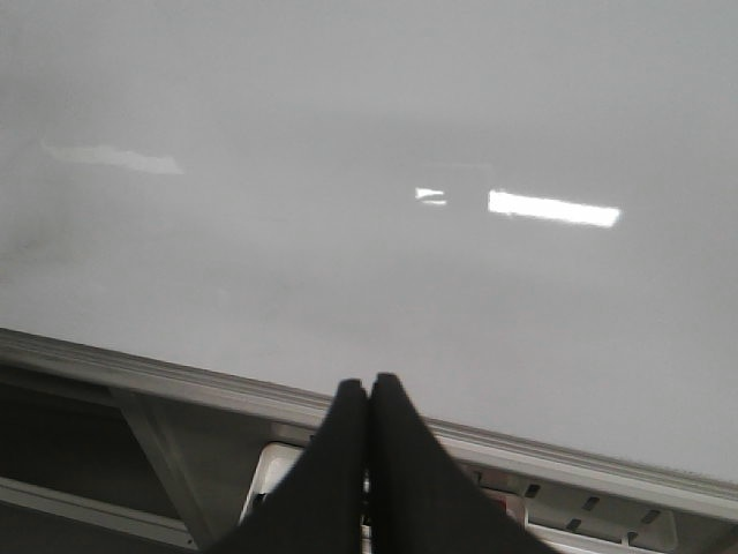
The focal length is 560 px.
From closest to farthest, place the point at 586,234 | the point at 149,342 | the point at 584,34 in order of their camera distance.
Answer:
the point at 584,34, the point at 586,234, the point at 149,342

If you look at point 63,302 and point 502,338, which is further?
point 63,302

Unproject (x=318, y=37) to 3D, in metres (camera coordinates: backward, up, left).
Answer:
(-0.261, 0.105, 0.025)

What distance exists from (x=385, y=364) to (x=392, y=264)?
0.053 metres

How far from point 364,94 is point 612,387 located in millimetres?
183

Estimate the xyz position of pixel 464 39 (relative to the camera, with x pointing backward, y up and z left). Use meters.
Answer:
(-0.249, 0.099, -0.040)

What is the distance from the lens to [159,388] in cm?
31.4

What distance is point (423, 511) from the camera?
0.227 feet

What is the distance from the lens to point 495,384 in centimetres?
28.5

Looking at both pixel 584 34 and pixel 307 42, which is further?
pixel 307 42

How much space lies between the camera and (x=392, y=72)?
10.17 inches

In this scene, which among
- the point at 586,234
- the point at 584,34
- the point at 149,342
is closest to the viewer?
the point at 584,34

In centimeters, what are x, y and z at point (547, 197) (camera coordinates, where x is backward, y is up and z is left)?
(-25.9, 3.1, -7.9)

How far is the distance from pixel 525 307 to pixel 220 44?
0.193m

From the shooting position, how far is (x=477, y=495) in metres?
0.073

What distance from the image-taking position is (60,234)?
0.313 metres

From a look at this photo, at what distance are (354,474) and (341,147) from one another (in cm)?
21.2

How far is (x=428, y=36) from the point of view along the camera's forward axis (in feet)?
0.825

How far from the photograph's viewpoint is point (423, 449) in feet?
0.278

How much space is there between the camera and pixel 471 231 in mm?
269

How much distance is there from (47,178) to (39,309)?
0.075 meters

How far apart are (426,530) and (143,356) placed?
0.287 meters
